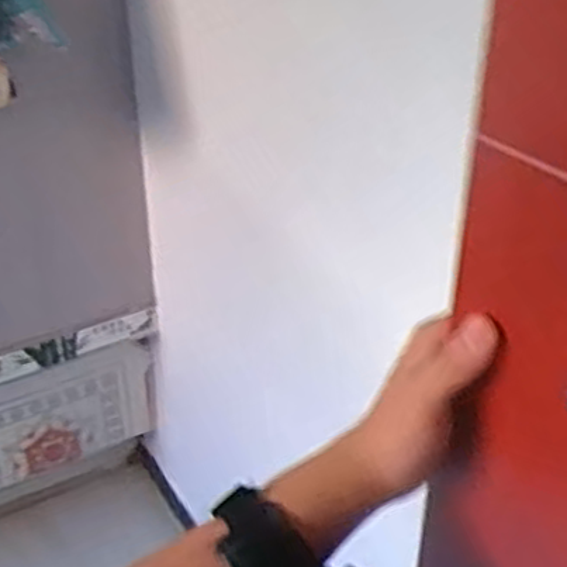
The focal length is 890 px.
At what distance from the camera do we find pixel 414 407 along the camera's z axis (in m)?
0.439

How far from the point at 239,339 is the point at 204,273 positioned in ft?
0.506

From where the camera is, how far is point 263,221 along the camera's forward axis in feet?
5.705

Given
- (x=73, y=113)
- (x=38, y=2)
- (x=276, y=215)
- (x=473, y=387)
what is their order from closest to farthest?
(x=473, y=387) < (x=38, y=2) < (x=73, y=113) < (x=276, y=215)

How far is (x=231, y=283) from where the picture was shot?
1780mm

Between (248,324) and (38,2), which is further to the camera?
(248,324)

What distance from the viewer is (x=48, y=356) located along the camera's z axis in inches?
61.77

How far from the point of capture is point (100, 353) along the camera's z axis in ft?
5.547

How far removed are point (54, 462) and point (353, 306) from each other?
25.88 inches

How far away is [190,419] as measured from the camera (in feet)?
6.085

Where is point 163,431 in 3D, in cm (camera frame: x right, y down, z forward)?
(-24.4, 30.3, 184.5)

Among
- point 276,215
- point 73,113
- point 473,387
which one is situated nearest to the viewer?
point 473,387

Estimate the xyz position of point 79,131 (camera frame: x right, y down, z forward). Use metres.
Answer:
(-0.303, -0.226, 1.355)

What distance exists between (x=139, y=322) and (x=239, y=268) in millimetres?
243

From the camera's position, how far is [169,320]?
1.797m

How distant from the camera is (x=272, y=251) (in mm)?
1761

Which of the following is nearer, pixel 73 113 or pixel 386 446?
pixel 386 446

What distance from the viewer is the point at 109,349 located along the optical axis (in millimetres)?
1696

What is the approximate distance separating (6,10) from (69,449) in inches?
35.24

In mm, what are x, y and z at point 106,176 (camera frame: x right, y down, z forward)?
(-276, -167, 1419)

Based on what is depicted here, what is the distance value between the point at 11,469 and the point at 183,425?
1.122 ft

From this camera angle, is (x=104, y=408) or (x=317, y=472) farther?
(x=104, y=408)

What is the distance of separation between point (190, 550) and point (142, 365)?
1350 millimetres
